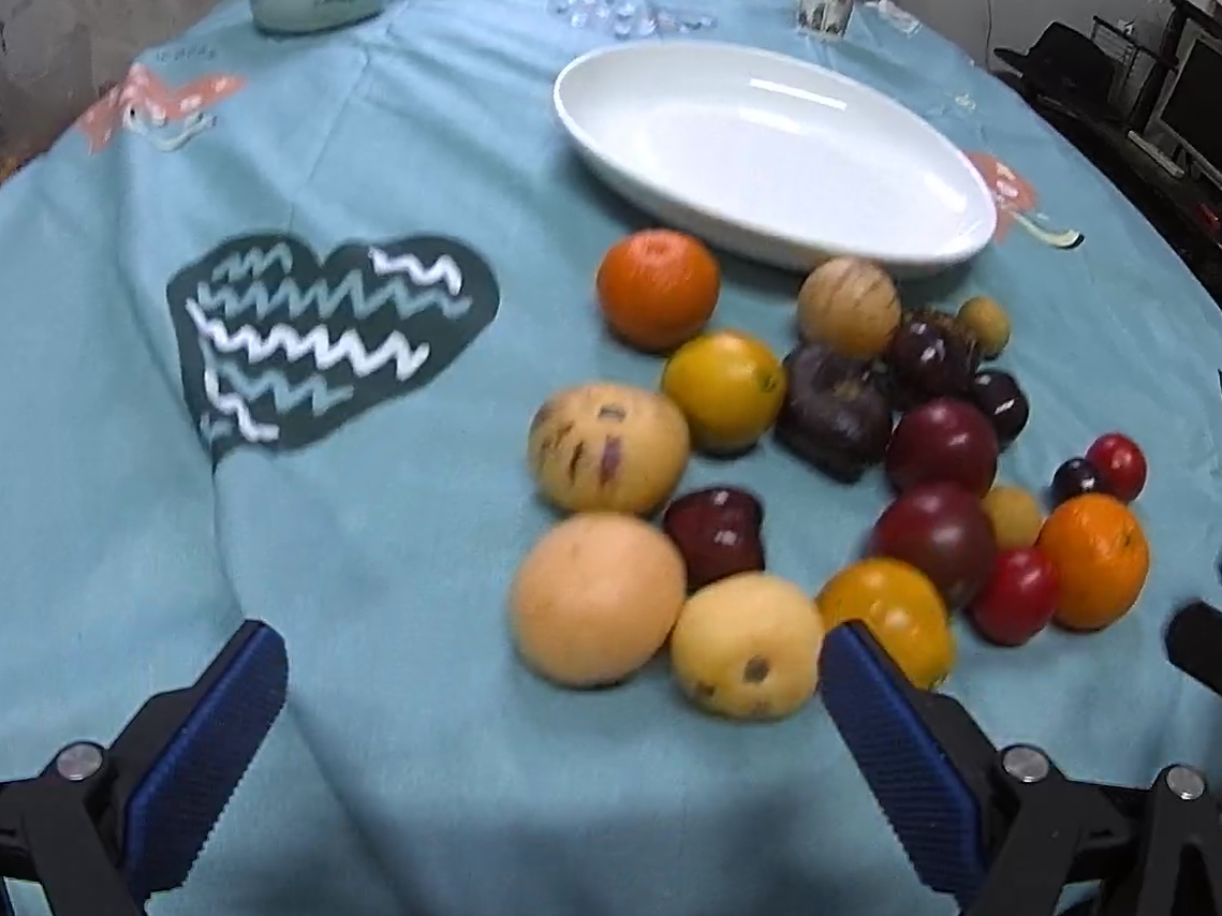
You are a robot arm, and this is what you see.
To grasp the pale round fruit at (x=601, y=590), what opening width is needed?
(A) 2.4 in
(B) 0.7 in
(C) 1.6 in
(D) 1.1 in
C
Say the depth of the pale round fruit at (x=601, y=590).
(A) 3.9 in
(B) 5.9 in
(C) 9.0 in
B
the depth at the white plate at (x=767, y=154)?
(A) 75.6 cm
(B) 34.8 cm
B
